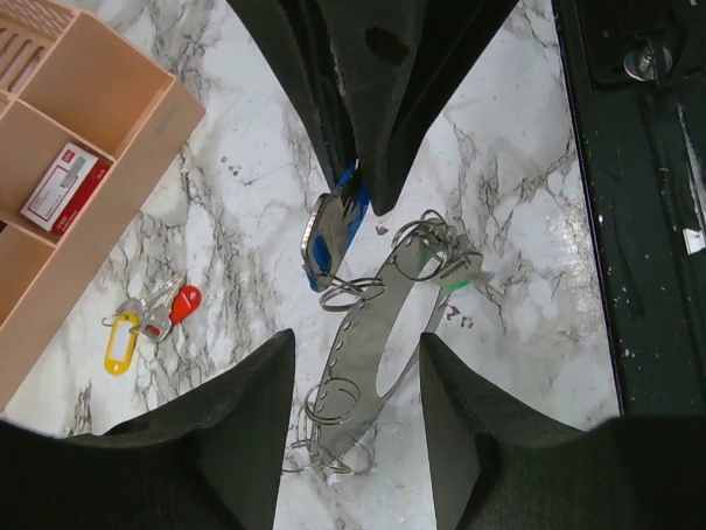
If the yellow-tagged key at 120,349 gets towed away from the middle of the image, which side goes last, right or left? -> Right.
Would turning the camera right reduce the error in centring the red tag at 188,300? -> No.
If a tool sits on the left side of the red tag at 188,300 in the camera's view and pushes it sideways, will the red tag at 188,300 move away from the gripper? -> No.
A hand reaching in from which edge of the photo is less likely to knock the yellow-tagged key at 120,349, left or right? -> Right.
